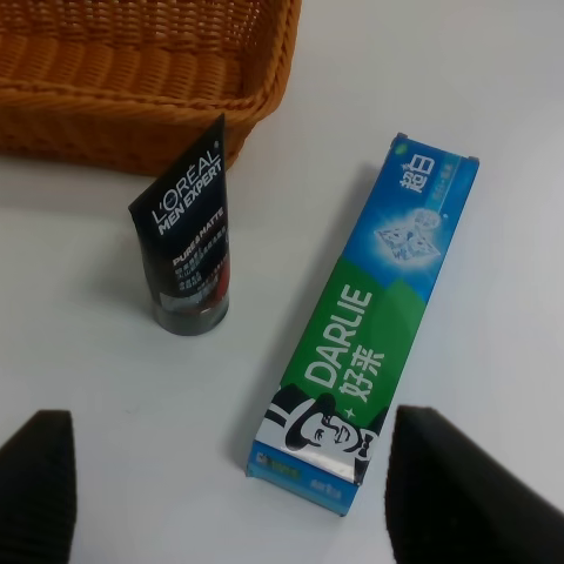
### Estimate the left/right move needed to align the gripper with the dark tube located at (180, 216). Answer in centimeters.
1.4 cm to the left

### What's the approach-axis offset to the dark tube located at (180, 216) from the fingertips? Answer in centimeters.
23.9 cm

